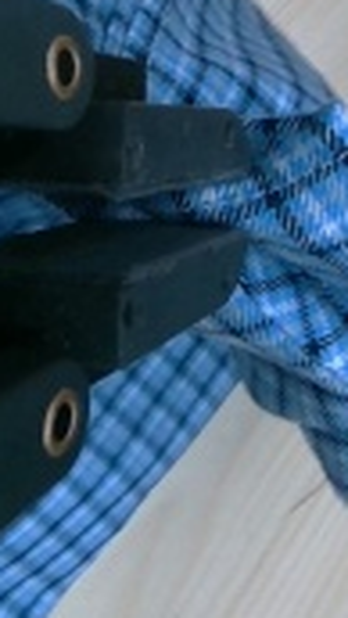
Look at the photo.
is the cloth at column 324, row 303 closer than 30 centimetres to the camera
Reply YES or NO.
YES
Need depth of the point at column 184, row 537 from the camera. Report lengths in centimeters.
28
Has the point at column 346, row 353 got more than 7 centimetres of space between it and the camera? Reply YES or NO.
YES
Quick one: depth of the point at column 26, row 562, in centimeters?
24
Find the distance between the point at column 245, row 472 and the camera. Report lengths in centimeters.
29
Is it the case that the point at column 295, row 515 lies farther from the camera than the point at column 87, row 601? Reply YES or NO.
YES
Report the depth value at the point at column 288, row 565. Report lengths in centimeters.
31
